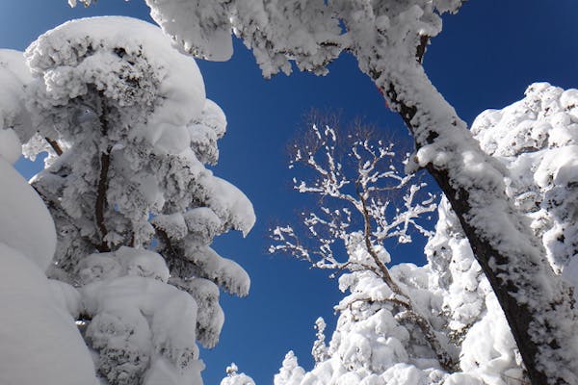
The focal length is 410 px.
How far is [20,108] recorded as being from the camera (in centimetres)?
521

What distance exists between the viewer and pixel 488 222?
2.77 meters

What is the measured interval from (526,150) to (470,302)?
12.1 ft

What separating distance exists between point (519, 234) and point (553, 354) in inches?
29.1

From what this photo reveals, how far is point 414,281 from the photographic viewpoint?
15.3m

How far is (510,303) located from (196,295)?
498 centimetres

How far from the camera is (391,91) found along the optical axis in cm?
343

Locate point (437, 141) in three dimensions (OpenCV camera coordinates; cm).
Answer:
(112, -38, 310)

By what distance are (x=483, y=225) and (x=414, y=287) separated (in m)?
12.8

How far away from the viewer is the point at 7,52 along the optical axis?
601 centimetres

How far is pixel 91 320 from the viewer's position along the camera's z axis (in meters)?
4.39

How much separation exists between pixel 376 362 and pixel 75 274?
7931mm

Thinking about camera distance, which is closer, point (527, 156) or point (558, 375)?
point (558, 375)

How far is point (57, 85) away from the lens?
15.5ft

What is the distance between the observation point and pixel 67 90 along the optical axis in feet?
15.9

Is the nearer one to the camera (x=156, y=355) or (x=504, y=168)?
(x=504, y=168)

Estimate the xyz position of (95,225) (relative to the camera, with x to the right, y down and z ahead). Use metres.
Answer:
(-2.78, 0.48, 5.95)

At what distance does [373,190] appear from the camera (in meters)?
11.5

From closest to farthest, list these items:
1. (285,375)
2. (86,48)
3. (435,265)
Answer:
(86,48), (435,265), (285,375)

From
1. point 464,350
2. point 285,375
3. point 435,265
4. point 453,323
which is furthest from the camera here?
point 285,375

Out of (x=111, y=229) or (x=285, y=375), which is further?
(x=285, y=375)

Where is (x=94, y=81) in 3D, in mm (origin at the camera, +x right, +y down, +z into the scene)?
(-2274, -1303, 4840)

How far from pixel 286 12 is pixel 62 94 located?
2.85 meters
